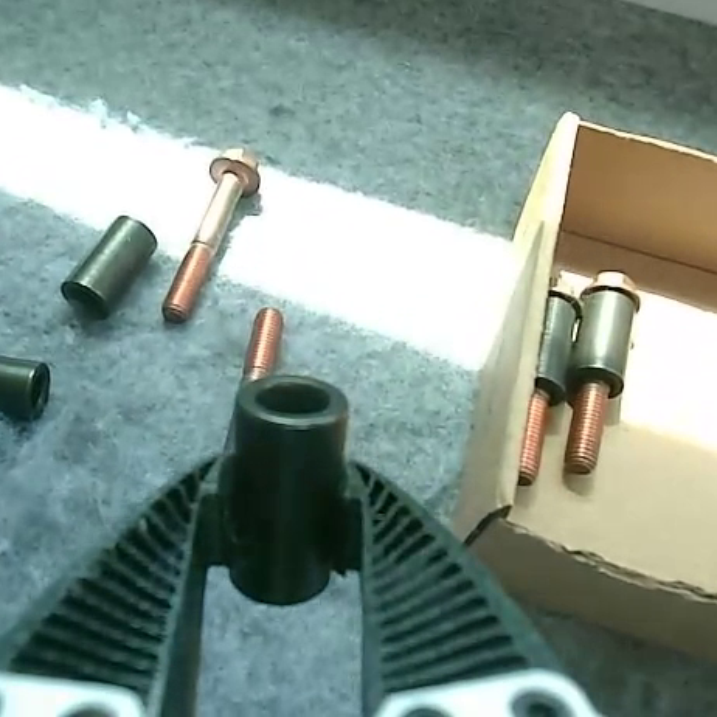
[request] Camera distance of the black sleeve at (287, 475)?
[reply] Close to 111 mm.
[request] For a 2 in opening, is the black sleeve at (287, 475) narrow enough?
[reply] Yes.
